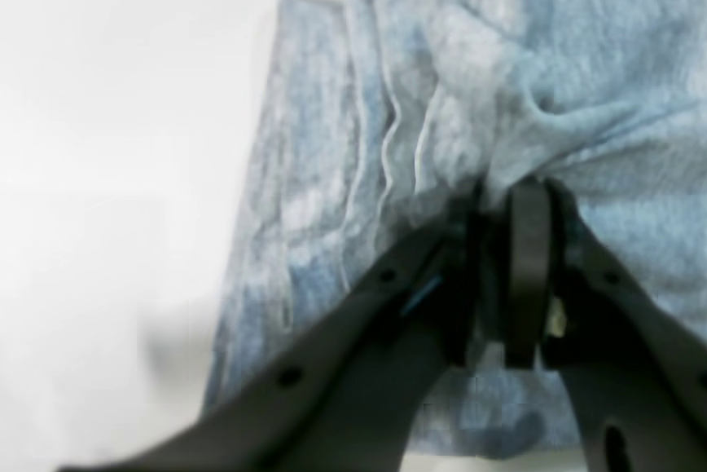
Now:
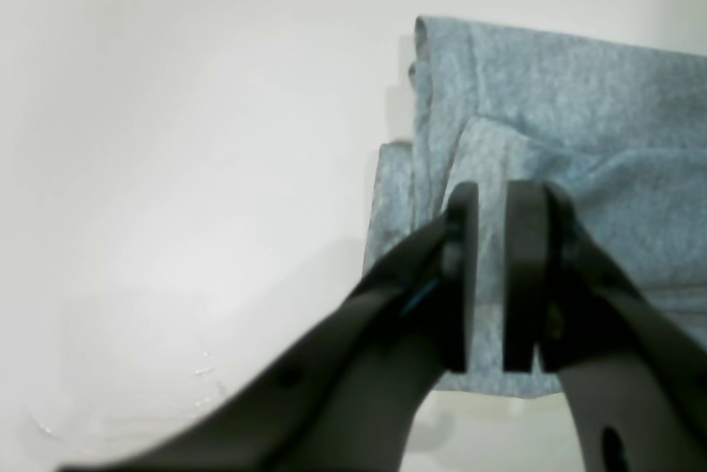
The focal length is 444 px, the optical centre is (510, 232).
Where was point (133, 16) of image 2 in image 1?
out of view
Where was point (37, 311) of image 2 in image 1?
out of view
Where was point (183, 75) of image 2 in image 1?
out of view
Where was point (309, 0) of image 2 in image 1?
out of view
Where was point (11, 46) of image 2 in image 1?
out of view
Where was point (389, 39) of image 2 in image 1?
out of view
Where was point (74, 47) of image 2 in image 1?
out of view
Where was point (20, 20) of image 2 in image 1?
out of view
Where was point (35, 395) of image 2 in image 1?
out of view
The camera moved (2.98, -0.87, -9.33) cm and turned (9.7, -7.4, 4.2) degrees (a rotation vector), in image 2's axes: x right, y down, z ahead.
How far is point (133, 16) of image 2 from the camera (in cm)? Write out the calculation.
Same point in image 1: out of view, so can't triangulate
Depth by eye ≈ 18.2 cm
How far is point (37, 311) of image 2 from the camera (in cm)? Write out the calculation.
Same point in image 1: out of view, so can't triangulate
Depth by eye ≈ 18.1 cm
